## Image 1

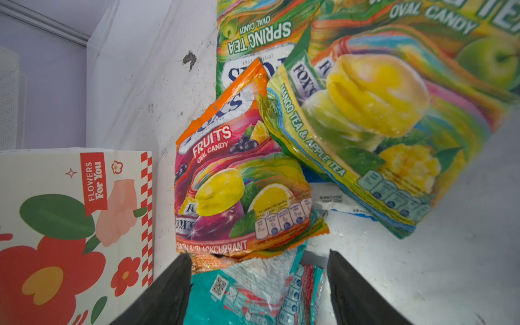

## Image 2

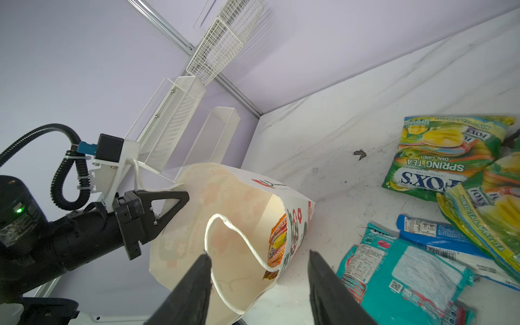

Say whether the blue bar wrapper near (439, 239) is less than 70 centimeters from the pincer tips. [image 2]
yes
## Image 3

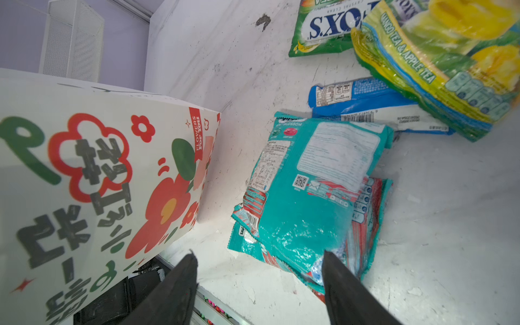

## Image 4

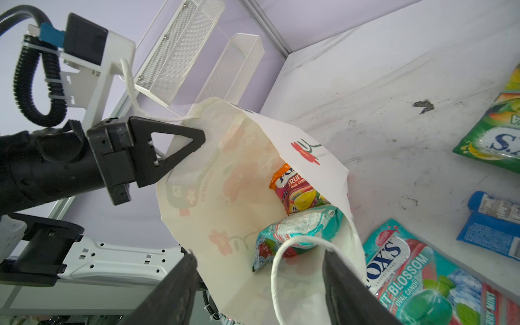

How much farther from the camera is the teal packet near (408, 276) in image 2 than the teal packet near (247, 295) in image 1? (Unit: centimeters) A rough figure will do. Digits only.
12
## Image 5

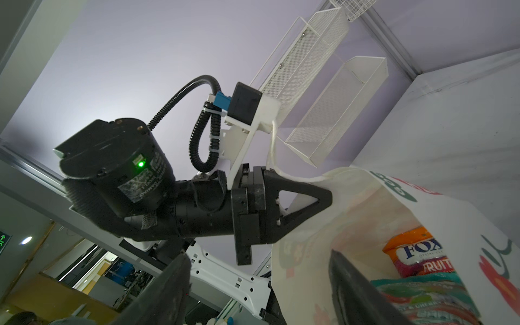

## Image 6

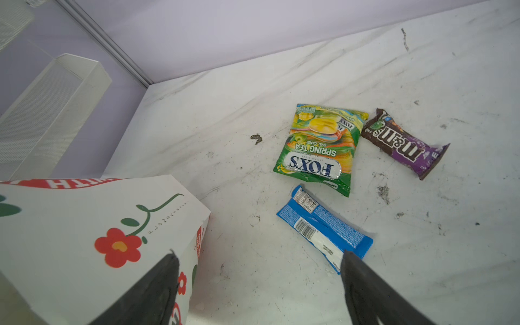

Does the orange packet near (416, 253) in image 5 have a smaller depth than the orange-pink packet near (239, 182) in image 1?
no
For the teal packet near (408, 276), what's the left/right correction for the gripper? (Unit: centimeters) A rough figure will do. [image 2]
21 right
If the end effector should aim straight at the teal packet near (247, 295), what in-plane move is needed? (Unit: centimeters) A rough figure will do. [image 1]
1 left, 5 down
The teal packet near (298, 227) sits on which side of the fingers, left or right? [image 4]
right
